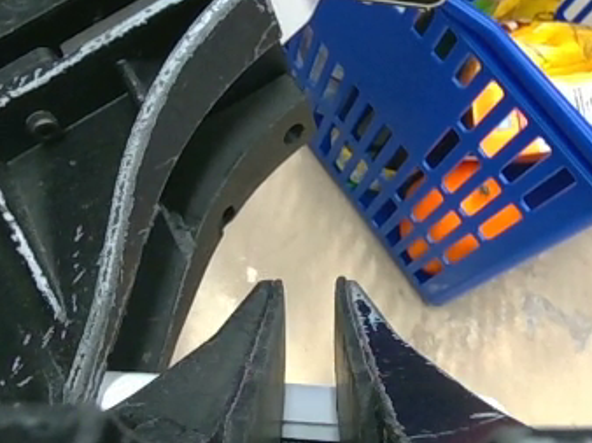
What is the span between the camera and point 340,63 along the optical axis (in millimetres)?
391

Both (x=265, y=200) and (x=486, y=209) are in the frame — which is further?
(x=265, y=200)

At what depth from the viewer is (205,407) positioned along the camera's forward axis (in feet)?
0.26

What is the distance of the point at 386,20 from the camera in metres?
0.34

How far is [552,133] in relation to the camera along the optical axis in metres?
0.27

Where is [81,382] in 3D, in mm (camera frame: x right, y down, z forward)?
(-43, 33, 141)

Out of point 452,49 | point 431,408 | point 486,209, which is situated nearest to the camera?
point 431,408

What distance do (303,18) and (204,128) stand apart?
47 mm

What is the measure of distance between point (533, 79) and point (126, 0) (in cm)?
16.9

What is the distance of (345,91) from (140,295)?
25.4 cm

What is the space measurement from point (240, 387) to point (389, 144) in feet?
1.04

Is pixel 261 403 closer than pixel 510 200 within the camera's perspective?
Yes

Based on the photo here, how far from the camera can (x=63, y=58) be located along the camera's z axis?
0.513 feet

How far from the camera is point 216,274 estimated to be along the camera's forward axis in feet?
1.38

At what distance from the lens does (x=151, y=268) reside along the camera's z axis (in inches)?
7.05

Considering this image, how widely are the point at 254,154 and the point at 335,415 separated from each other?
0.09 meters

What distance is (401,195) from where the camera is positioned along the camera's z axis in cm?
41.3

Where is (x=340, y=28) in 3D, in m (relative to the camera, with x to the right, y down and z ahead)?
(0.025, -0.105, 0.375)

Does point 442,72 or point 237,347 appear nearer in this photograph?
point 237,347

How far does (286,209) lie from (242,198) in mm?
254

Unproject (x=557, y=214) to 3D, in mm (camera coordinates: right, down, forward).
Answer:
(117, -3, 305)

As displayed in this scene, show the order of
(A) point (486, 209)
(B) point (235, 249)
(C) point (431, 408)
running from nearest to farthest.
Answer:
(C) point (431, 408)
(A) point (486, 209)
(B) point (235, 249)

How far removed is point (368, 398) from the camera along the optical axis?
85mm
